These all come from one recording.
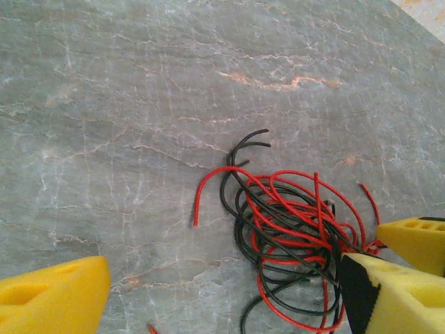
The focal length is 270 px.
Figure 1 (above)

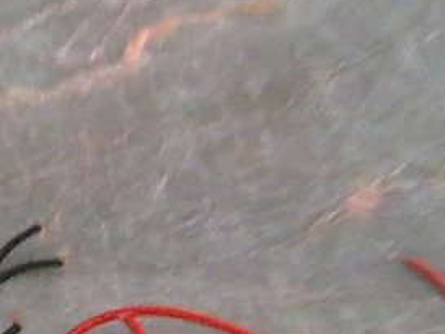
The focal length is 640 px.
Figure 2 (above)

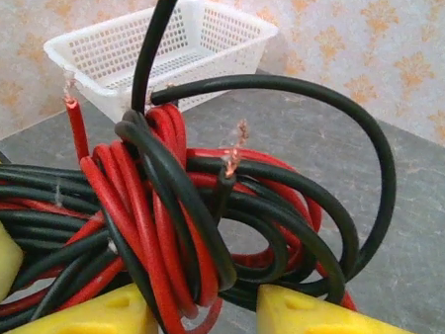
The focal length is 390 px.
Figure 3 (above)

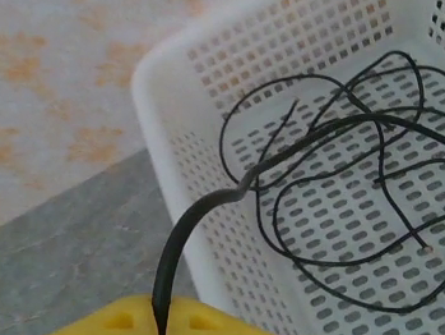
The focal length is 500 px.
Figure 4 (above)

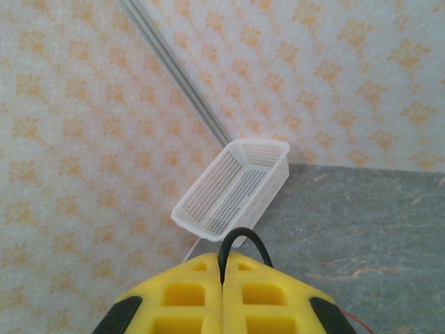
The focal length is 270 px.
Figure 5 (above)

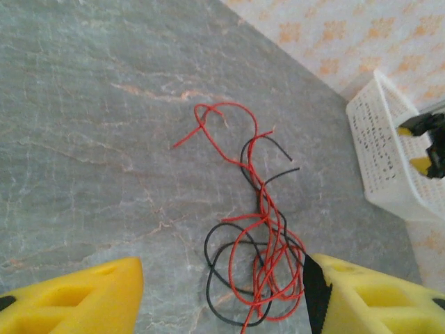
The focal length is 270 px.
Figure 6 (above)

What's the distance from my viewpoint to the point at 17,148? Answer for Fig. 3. The z-distance from the camera to the point at 17,148 is 0.60 m.
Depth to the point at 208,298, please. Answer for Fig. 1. The point at 208,298 sits 0.21 m from the camera.
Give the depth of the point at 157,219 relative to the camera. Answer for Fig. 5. The camera sees the point at 157,219 at a depth of 0.82 m.
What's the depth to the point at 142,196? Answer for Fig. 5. The point at 142,196 is at a depth of 0.78 m.
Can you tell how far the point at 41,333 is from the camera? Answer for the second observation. The camera is separated from the point at 41,333 by 0.22 m.
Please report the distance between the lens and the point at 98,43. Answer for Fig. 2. The z-distance from the camera to the point at 98,43 is 0.27 m.
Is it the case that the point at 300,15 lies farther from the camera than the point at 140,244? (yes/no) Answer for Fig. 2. Yes.
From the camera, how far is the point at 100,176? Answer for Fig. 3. The camera depth at the point at 100,176 is 0.08 m.
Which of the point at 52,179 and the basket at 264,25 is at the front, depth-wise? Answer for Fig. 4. Weighing the point at 52,179 against the basket at 264,25 for camera distance, the nearer is the basket at 264,25.
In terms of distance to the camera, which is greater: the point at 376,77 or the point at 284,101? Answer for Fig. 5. Of the pair the point at 376,77 and the point at 284,101, the one farther out is the point at 284,101.
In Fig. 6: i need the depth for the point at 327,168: The point at 327,168 has a depth from the camera of 0.54 m.
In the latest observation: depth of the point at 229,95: Along the camera's viewing axis, the point at 229,95 is 0.43 m out.
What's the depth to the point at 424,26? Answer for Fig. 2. The distance from the camera to the point at 424,26 comes out to 0.32 m.
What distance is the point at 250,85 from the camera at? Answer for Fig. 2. Measured from the camera, the point at 250,85 is 0.28 m away.
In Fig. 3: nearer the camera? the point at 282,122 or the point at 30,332 Of the two, the point at 282,122 and the point at 30,332, the one nearest the camera is the point at 30,332.
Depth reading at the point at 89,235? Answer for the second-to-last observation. The range from the camera to the point at 89,235 is 0.69 m.
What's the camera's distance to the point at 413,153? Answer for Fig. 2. The camera is separated from the point at 413,153 by 0.29 m.
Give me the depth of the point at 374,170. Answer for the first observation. The z-distance from the camera to the point at 374,170 is 0.34 m.
